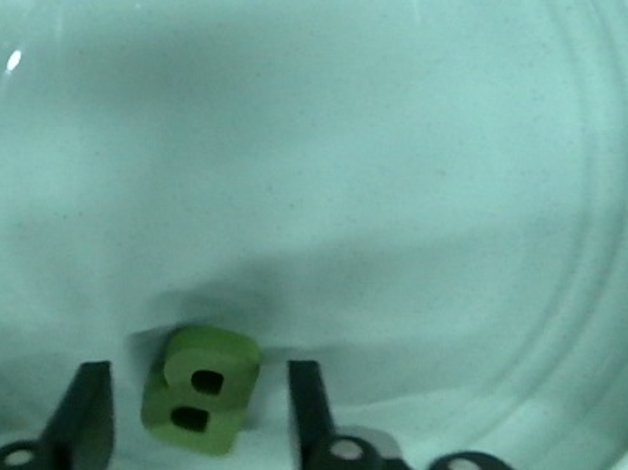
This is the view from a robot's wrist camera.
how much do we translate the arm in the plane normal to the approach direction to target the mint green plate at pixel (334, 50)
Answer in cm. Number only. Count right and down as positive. (+3.0, -8.4)
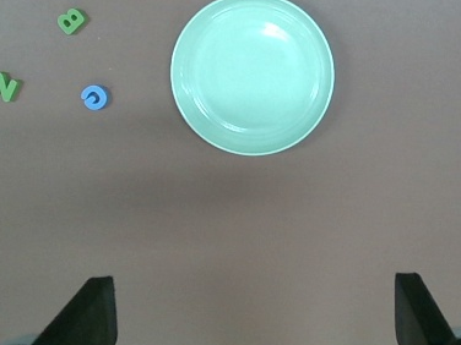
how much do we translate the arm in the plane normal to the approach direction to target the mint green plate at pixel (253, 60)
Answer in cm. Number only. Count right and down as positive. (-2.8, -7.2)
